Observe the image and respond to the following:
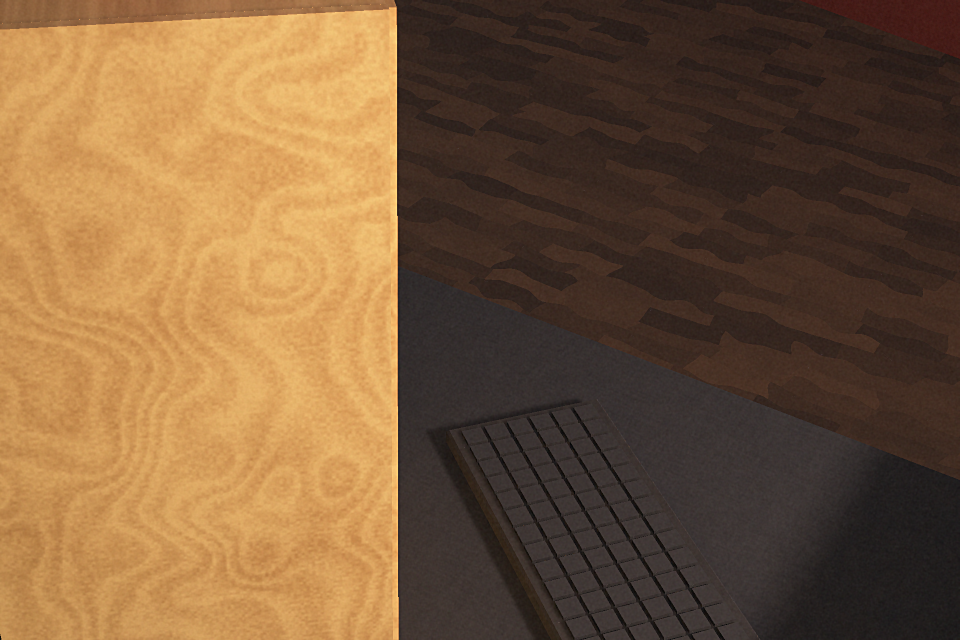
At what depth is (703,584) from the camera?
1043mm

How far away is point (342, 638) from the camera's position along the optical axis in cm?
83.1

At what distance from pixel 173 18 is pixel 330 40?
0.064 meters

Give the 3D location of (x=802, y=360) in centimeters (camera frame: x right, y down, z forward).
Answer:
(61.8, 7.8, 286.2)

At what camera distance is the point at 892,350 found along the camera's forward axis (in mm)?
2897

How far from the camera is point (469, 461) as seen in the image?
1.142m

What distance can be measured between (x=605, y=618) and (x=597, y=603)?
0.57 inches

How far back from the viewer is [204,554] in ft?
2.542

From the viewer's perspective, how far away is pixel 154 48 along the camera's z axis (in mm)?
609

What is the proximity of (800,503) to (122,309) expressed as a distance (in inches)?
24.71

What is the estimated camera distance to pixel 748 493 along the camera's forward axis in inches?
44.97

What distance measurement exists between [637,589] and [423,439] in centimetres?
23.3

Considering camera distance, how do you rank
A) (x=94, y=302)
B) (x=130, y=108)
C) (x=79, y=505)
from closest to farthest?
(x=130, y=108) → (x=94, y=302) → (x=79, y=505)

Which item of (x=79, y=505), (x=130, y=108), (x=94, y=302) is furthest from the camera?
(x=79, y=505)

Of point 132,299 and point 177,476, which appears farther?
point 177,476

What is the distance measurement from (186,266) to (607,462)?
21.36 inches

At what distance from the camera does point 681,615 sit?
39.95 inches

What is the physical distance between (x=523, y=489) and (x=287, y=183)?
1.662 ft

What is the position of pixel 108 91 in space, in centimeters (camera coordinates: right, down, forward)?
(-15.3, -9.4, 61.6)

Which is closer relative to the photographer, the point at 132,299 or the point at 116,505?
the point at 132,299

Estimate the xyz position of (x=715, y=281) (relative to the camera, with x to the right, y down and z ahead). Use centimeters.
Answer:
(48.5, -7.9, 307.4)

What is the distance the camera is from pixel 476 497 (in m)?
1.125

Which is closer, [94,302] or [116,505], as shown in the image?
[94,302]
